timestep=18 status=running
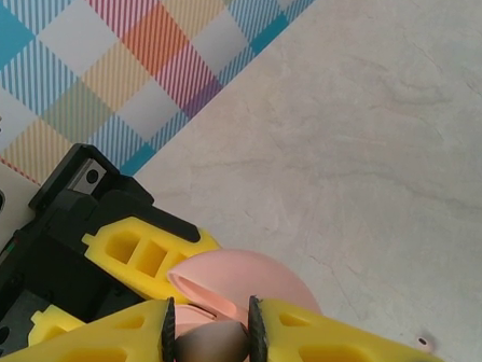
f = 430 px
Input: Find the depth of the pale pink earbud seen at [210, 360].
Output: 3.4 in
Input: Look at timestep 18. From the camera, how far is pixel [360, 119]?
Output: 21.3 in
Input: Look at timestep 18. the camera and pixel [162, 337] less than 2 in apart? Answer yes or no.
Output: No
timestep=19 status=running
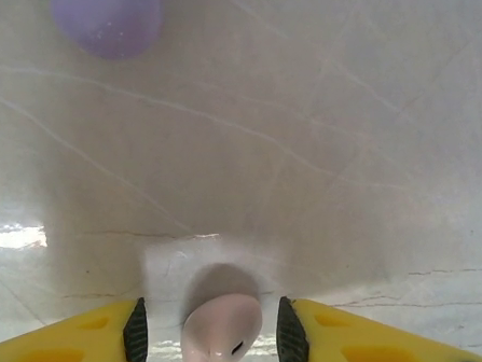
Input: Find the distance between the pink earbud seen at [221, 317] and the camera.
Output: 3.7 in
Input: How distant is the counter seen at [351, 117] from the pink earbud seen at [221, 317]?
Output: 2.0 in
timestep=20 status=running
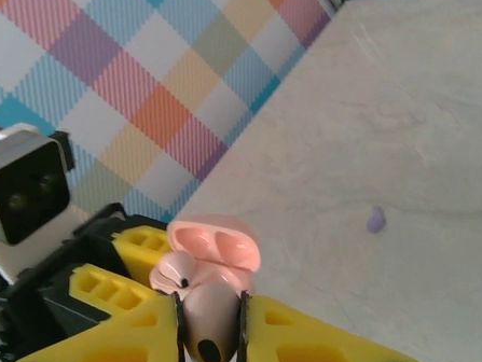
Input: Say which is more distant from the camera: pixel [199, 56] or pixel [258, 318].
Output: Pixel [199, 56]
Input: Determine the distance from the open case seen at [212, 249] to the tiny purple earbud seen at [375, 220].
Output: 13.3 in
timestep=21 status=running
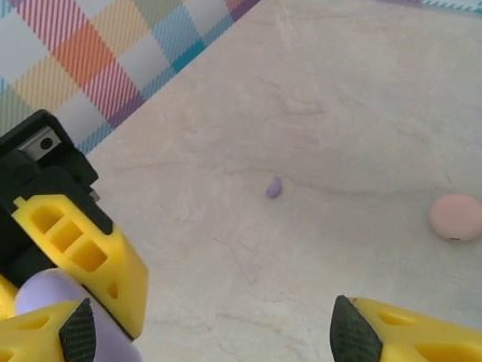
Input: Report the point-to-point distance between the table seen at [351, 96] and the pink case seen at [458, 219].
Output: 9.4 in
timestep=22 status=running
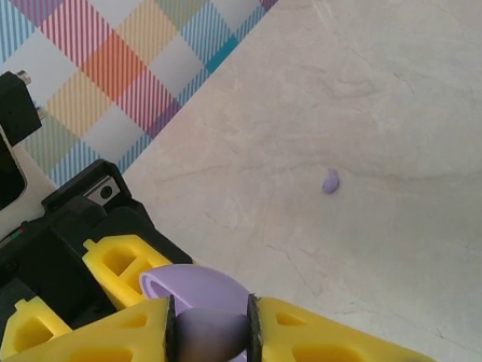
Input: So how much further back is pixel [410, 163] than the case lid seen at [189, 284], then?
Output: 13.5 in
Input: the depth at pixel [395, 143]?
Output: 18.8 in
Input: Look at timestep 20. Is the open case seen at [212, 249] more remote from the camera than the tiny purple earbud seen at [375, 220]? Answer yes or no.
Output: No
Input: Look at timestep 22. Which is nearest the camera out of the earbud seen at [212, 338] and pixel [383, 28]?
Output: The earbud seen at [212, 338]
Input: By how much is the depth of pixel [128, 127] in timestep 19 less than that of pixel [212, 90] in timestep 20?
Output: 28.3 in
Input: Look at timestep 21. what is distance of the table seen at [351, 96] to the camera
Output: 23.8 in
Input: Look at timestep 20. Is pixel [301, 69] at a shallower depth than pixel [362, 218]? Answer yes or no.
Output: No
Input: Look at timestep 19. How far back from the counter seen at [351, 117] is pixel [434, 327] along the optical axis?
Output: 1.2 in
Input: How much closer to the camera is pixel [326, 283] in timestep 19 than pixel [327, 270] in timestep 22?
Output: 13.1 in
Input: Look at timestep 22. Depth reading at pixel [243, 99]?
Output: 26.2 in
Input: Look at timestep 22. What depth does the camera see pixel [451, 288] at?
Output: 14.6 in
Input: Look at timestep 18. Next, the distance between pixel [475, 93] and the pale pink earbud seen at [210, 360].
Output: 19.6 in
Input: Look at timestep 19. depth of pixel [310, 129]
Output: 3.3 in
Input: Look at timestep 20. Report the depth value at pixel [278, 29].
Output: 32.8 in
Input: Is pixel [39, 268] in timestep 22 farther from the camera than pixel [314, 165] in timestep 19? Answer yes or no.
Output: Yes
